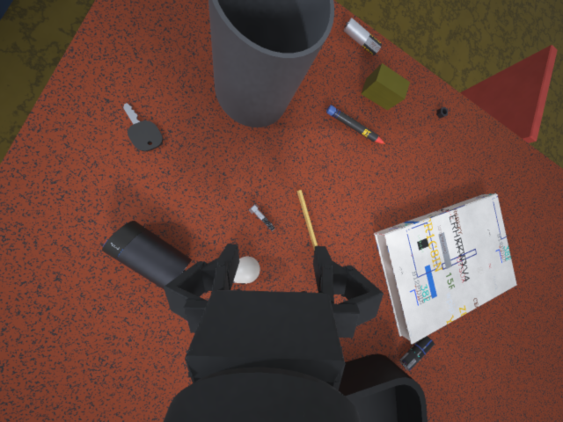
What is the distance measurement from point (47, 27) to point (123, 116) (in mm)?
1358

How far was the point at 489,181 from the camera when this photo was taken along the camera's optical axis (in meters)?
0.328

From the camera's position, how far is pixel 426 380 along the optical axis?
0.932 feet

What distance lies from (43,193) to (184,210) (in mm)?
112

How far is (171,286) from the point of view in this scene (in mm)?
126

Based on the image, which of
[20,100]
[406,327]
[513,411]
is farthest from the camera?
[20,100]

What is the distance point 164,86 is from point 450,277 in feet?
1.343

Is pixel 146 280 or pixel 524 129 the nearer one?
pixel 146 280

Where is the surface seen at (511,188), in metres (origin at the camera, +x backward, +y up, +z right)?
(-0.342, 0.037, 0.380)

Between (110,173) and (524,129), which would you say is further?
(524,129)

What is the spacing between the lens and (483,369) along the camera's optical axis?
0.314m

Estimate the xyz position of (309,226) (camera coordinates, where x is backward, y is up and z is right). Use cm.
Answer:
(-23.8, -1.8, 3.2)

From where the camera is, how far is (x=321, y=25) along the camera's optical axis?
0.151 meters

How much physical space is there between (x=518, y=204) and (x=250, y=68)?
0.473 meters

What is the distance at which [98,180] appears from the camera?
0.189 meters

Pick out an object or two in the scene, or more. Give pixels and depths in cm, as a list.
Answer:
- block (385, 87): 24.5 cm
- battery (146, 253): 17.0 cm
- bulb (247, 270): 19.8 cm
- pen (354, 124): 25.3 cm
- mug (256, 69): 14.0 cm
- key (142, 132): 19.7 cm

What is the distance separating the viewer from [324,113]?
253 millimetres

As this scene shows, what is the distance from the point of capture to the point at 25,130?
0.176 m
